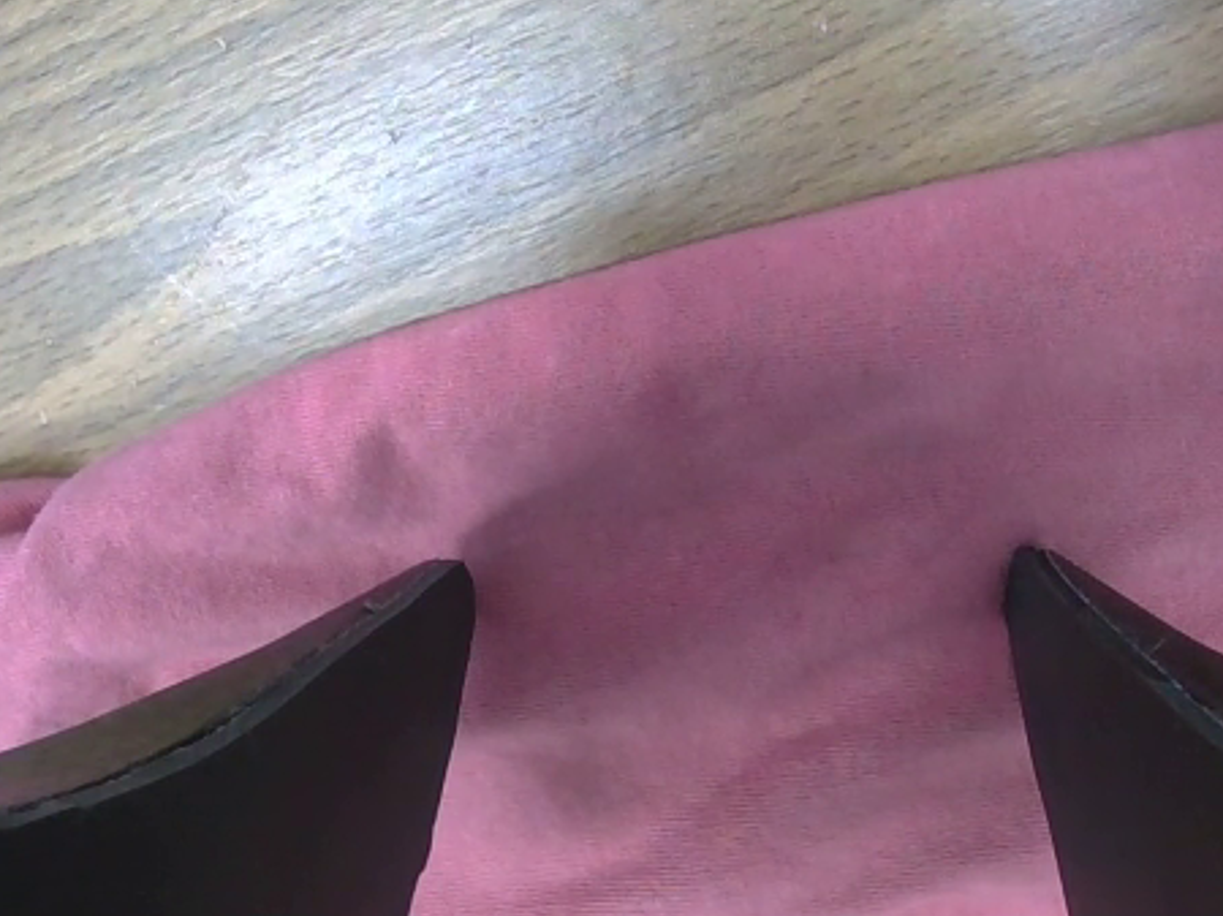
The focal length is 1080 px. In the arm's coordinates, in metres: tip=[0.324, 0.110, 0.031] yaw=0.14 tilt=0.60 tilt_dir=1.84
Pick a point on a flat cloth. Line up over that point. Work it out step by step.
Flat cloth: at (746, 710)
Where the gripper would land: (736, 581)
Error right in the picture ~ 0.001 m
Error up in the picture ~ -0.020 m
Picture right, in the arm's axes = (cos(yaw), sin(yaw)) = (cos(0.14), sin(0.14)) = (0.990, 0.140)
Picture up, in the arm's axes = (-sin(yaw), cos(yaw)) = (-0.140, 0.990)
Move = error right * picture right + error up * picture up = 0.001 * (0.990, 0.140) + (-0.020) * (-0.140, 0.990) = (0.004, -0.020) m
New position = tip + move = (0.324, 0.110) + (0.004, -0.020) = (0.328, 0.090) m
Length of the move = sqrt(0.004**2 + (-0.020)**2) = 0.02040 m
Lined up already (within 0.02 m)? 0.02040 >= 0.02, so no
